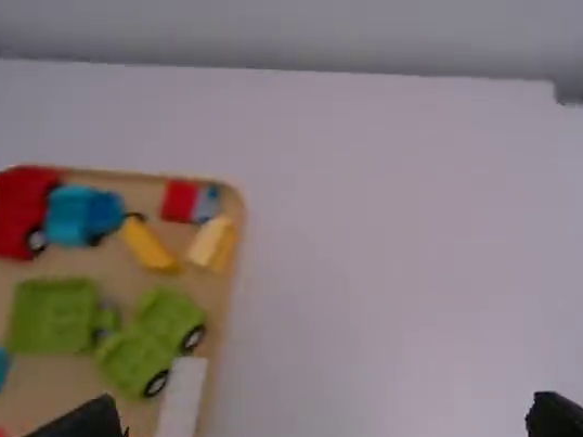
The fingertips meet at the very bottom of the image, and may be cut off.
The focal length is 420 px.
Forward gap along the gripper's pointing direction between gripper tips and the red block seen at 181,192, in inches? 13 in
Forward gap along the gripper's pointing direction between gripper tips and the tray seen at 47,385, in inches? 9 in
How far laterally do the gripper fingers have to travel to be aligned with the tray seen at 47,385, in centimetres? left by 25 cm
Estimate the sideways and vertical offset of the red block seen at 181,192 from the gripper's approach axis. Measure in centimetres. left by 14 cm, down by 4 cm
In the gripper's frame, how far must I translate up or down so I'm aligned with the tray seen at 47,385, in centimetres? down by 19 cm
